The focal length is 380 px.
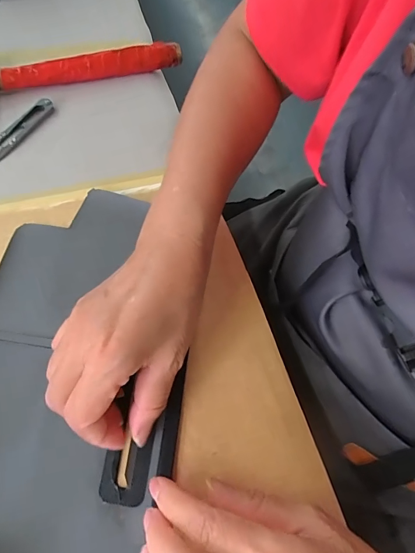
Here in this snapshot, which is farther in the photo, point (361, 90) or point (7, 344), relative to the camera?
point (7, 344)

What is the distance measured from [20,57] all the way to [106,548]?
49.5 cm

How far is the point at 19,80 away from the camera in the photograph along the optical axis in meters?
0.386

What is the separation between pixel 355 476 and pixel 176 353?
0.207 meters

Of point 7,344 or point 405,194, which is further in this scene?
point 7,344

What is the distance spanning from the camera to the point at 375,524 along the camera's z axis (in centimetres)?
34.6

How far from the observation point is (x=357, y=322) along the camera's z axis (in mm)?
294

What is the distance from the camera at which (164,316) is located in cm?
22.1

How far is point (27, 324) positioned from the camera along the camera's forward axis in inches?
11.11

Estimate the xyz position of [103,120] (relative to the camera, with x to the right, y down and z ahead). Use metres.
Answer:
(-0.115, -0.170, 0.407)

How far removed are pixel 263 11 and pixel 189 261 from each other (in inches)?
7.80

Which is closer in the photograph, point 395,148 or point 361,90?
point 395,148

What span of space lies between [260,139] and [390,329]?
0.184 m

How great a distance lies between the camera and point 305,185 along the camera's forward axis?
0.474 metres

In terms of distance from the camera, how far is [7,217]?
323 millimetres

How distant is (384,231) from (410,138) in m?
0.055

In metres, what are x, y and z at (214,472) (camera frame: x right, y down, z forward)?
(0.003, 0.131, 0.254)

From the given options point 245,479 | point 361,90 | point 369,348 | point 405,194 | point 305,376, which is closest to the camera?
point 405,194

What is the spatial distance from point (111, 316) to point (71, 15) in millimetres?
532

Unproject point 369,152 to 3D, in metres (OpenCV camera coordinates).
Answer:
(0.094, -0.073, 0.233)

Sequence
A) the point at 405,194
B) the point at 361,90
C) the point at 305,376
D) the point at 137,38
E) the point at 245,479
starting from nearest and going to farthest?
1. the point at 405,194
2. the point at 361,90
3. the point at 245,479
4. the point at 305,376
5. the point at 137,38

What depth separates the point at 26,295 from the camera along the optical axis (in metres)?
0.293

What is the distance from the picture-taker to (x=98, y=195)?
0.339 m
